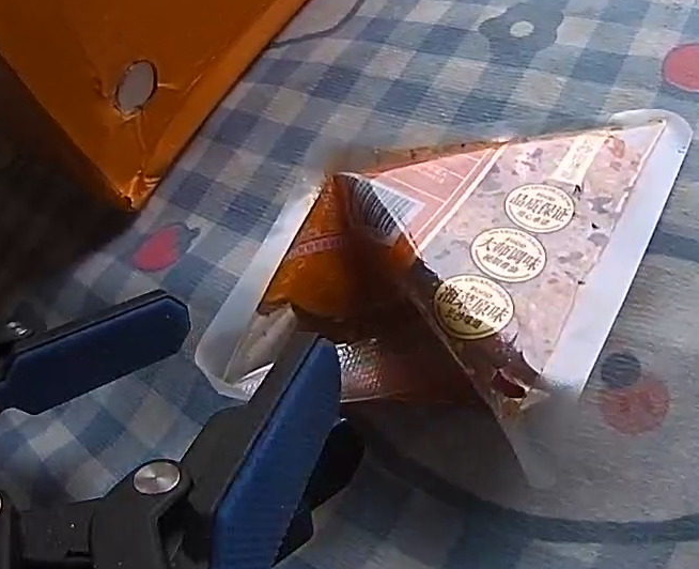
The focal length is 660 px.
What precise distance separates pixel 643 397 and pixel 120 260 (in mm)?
174

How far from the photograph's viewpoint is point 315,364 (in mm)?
106

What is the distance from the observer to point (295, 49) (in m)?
0.24

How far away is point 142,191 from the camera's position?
23.0cm

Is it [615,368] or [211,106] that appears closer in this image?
[615,368]

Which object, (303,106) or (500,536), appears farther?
(303,106)

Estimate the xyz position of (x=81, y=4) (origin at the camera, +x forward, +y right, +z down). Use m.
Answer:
(0.179, -0.087, -0.079)

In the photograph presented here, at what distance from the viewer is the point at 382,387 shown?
0.464ft

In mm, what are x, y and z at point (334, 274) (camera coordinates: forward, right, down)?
(148, -3, -2)

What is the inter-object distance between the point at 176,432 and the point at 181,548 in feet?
0.36

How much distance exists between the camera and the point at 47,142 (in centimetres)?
21.8

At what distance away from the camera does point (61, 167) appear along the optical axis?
244mm

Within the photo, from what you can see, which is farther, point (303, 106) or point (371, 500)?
point (303, 106)

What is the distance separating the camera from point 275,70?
243mm

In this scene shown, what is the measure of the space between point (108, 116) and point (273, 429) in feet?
0.49

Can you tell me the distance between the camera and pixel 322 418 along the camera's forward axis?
11.0 centimetres

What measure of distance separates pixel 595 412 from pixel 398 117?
0.372 ft

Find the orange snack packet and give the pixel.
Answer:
(457, 263)
